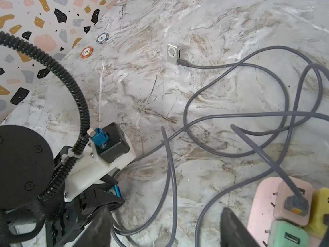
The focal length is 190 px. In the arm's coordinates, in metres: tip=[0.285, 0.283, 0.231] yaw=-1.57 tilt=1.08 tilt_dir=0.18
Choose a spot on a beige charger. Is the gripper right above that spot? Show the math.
Beige charger: pixel (283, 198)
Going straight down, the gripper lands at: (213, 237)
Gap right in the image ≈ 0.082 m
Gap up in the image ≈ 0.029 m
Image right, in the arm's axes = (cos(yaw), sin(yaw)) = (cos(-1.57), sin(-1.57)) = (0.001, -1.000)
Image up, in the arm's axes = (-sin(yaw), cos(yaw)) = (1.000, 0.001)
Move = gap right × image right + gap up × image up = 0.082 × (0.001, -1.000) + 0.029 × (1.000, 0.001) = (0.029, -0.082) m
Target = tip + move = (0.285, 0.283) + (0.029, -0.082) = (0.314, 0.201) m
Length of the move = √(0.029² + (-0.082)²) = 0.087 m
Lined up (within 0.02 m)? 0.087 ≥ 0.02, so no
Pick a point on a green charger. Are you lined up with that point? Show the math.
Green charger: pixel (287, 238)
Going straight down, the gripper lands at: (213, 237)
Gap right in the image ≈ 0.075 m
Gap up in the image ≈ -0.004 m
Image right, in the arm's axes = (cos(yaw), sin(yaw)) = (cos(-1.57), sin(-1.57)) = (0.001, -1.000)
Image up, in the arm's axes = (-sin(yaw), cos(yaw)) = (1.000, 0.001)
Move = gap right × image right + gap up × image up = 0.075 × (0.001, -1.000) + (-0.004) × (1.000, 0.001) = (-0.004, -0.075) m
Target = tip + move = (0.285, 0.283) + (-0.004, -0.075) = (0.281, 0.208) m
Length of the move = √((-0.004)² + (-0.075)²) = 0.075 m
Lined up (within 0.02 m)? 0.075 ≥ 0.02, so no
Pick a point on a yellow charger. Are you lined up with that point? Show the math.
Yellow charger: pixel (325, 199)
Going straight down, the gripper lands at: (213, 237)
Gap right in the image ≈ 0.118 m
Gap up in the image ≈ 0.026 m
Image right, in the arm's axes = (cos(yaw), sin(yaw)) = (cos(-1.57), sin(-1.57)) = (0.001, -1.000)
Image up, in the arm's axes = (-sin(yaw), cos(yaw)) = (1.000, 0.001)
Move = gap right × image right + gap up × image up = 0.118 × (0.001, -1.000) + 0.026 × (1.000, 0.001) = (0.026, -0.118) m
Target = tip + move = (0.285, 0.283) + (0.026, -0.118) = (0.311, 0.165) m
Length of the move = √(0.026² + (-0.118)²) = 0.121 m
Lined up (within 0.02 m)? 0.121 ≥ 0.02, so no
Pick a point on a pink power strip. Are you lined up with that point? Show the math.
Pink power strip: pixel (261, 212)
Going straight down, the gripper lands at: (213, 237)
Gap right in the image ≈ 0.064 m
Gap up in the image ≈ 0.023 m
Image right, in the arm's axes = (cos(yaw), sin(yaw)) = (cos(-1.57), sin(-1.57)) = (0.001, -1.000)
Image up, in the arm's axes = (-sin(yaw), cos(yaw)) = (1.000, 0.001)
Move = gap right × image right + gap up × image up = 0.064 × (0.001, -1.000) + 0.023 × (1.000, 0.001) = (0.023, -0.064) m
Target = tip + move = (0.285, 0.283) + (0.023, -0.064) = (0.308, 0.219) m
Length of the move = √(0.023² + (-0.064)²) = 0.068 m
Lined up (within 0.02 m)? 0.068 ≥ 0.02, so no
